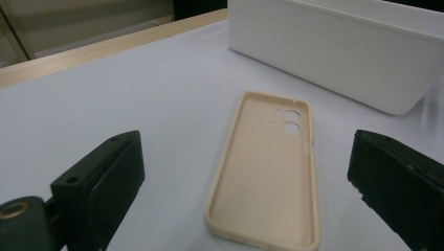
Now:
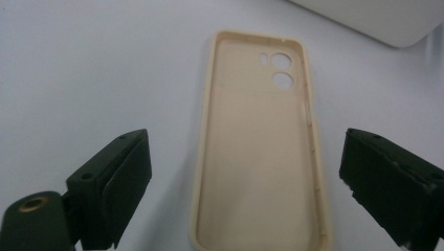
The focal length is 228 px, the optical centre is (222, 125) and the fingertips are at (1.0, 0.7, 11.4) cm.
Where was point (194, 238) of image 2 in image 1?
[207, 216]
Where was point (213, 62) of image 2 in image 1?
[239, 110]
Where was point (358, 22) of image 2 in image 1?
[357, 94]
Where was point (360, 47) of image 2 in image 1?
[360, 112]
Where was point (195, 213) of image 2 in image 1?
[210, 202]
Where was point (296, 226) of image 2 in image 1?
[291, 227]
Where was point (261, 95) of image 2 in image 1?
[273, 135]
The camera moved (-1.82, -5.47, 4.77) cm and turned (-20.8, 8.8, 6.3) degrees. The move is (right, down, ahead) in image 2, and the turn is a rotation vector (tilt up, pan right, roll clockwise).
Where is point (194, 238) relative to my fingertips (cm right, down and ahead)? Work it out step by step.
In image 1: (207, 216)
Lens distortion: small
Corrected for the turn = (207, 216) rotated by (20.8, -8.8, -6.3) degrees = (179, 133)
Shift in y = 133 - 238 = -105 px
Pixels from centre = 133 - 125 = 8 px
Depth = (focal length * move down - pixels from centre * move ahead) / shift = (228 * (-5.47) - 8 * 4.77) / (-105) = (-1247.16 - 38.16) / (-105) = -1285.32 / (-105) = 12.2 cm
Right of the camera = (x - centre x) * depth / focal length = (194 - 222) * 12.2 / 228 = -1.5 cm
Down from the camera = (y - centre y) * depth / focal length = (238 - 125) * 12.2 / 228 = 6.0 cm
From the fingertips = (right, down, depth) - fingertips = (-1.5, 6.0, 12.2) - (1.0, 0.7, 11.4) = (-2.5, 5.3, 0.8) cm
Between the fingers? no
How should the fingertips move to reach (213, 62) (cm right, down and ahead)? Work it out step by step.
In image 1: (239, 110)
Lens distortion: small
Corrected for the turn = (239, 110) rotated by (20.8, -8.8, -6.3) degrees = (197, 21)
Shift in y = 21 - 62 = -41 px
Pixels from centre = 21 - 125 = -104 px
Depth = (focal length * move down - pixels from centre * move ahead) / shift = (228 * (-5.47) - (-104) * 4.77) / (-41) = (-1247.16 - (-496.08)) / (-41) = -751.08 / (-41) = 18.3 cm
Right of the camera = (x - centre x) * depth / focal length = (213 - 222) * 18.3 / 228 = -0.7 cm
Down from the camera = (y - centre y) * depth / focal length = (62 - 125) * 18.3 / 228 = -5.1 cm
From the fingertips = (right, down, depth) - fingertips = (-0.7, -5.1, 18.3) - (1.0, 0.7, 11.4) = (-1.7, -5.8, 6.9) cm
Between the fingers? no
